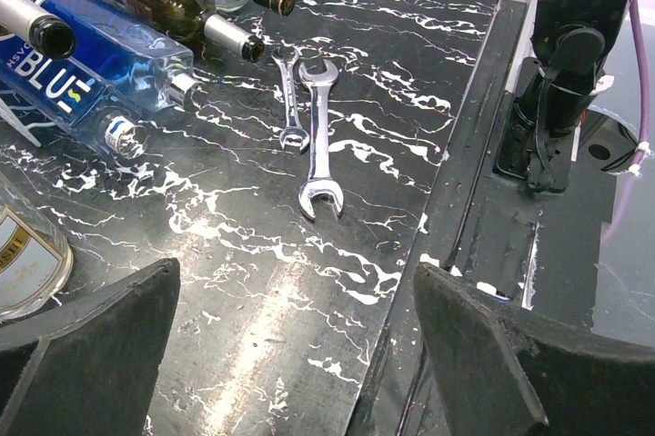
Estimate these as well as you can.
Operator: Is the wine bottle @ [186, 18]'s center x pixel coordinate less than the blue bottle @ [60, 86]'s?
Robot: no
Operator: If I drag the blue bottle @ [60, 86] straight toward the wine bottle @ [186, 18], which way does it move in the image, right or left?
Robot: right
